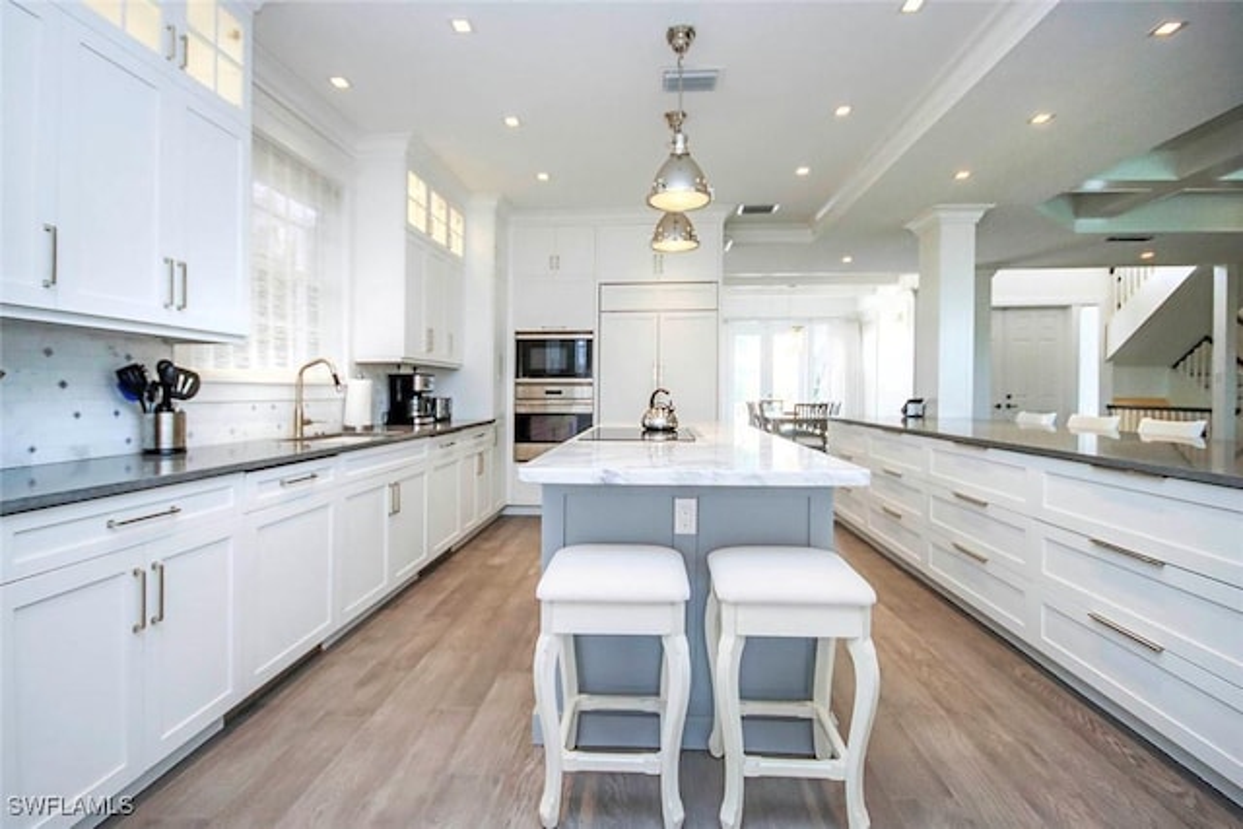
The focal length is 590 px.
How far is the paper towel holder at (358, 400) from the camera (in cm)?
348.4
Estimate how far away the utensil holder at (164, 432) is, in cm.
219.1
